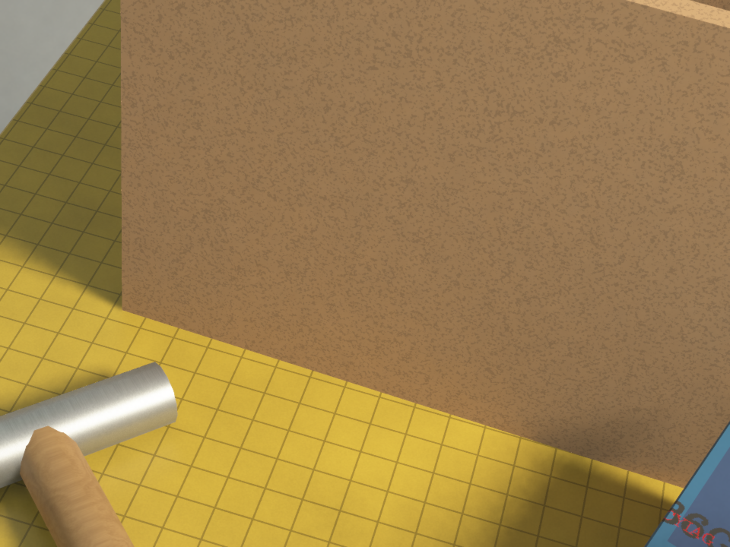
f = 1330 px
| pixel (682, 249) camera distance | 48.7 centimeters |
| pixel (683, 60) compared to pixel (618, 367), nearer | Pixel (683, 60) |
| range pixel (229, 463) to pixel (112, 398) | 5.6 centimeters |
| pixel (424, 233) depth value | 51.9 centimeters |
| pixel (229, 463) z-depth | 55.0 centimeters |
| distance camera to pixel (208, 188) | 53.7 centimeters |
| pixel (683, 60) → pixel (682, 249) length | 8.0 centimeters |
| measured depth of pixel (112, 398) | 53.3 centimeters |
